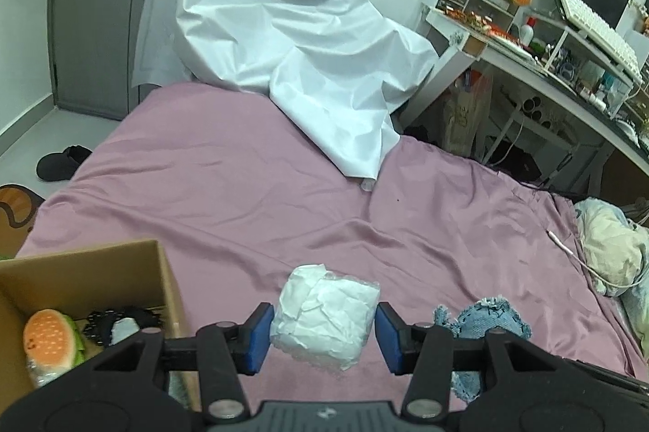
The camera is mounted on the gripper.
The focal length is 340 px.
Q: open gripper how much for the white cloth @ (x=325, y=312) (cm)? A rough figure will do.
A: roughly 4cm
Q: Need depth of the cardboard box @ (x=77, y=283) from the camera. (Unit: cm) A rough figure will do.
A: I'd say 21cm.
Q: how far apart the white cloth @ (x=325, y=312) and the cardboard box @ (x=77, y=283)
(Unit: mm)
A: approx 202mm
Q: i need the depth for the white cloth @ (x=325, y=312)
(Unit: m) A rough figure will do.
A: I'd say 0.13m.
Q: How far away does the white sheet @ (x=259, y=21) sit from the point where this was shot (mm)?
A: It's roughly 604mm from the lens.
